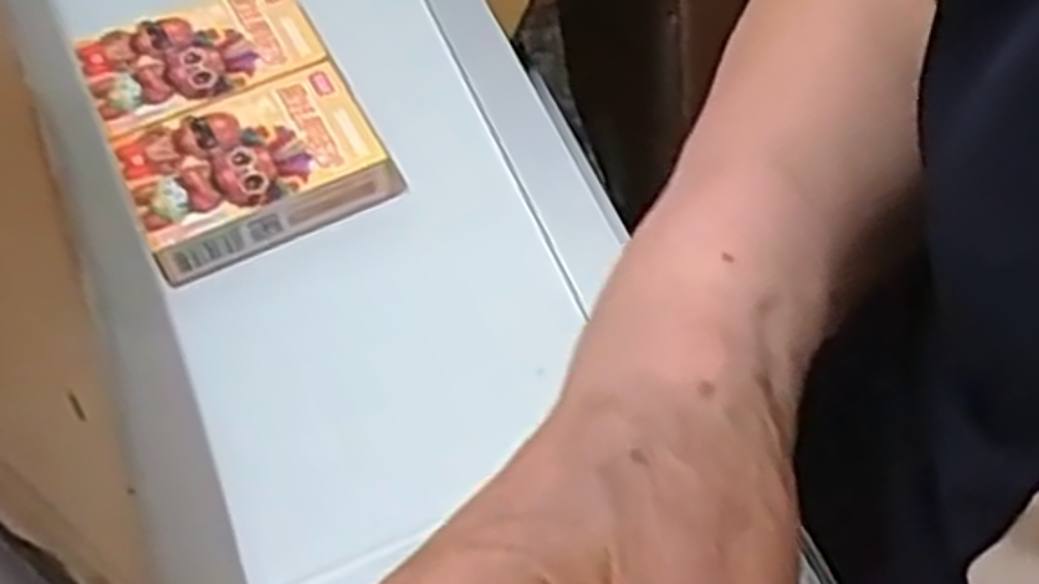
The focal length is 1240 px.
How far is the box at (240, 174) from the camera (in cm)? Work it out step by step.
Endpoints: (136, 218), (369, 122)
Real size ≈ 9.8 cm
Size in pixels = √((369 - 136)² + (218 - 122)²) = 252 px
Depth = focal length × real size / size in pixels = 1240 × 9.8 / 252 = 48.2 cm
